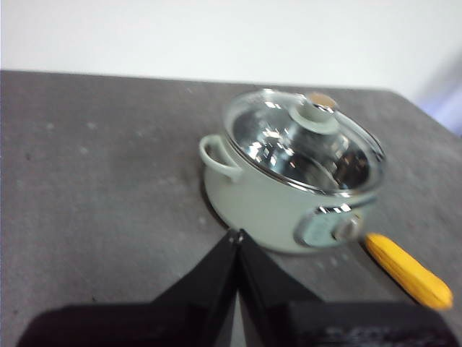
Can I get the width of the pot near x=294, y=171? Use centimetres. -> About 23.7 cm.
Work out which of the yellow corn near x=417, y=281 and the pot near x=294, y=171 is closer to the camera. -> The yellow corn.
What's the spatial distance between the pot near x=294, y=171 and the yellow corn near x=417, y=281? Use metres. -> About 0.241 m.
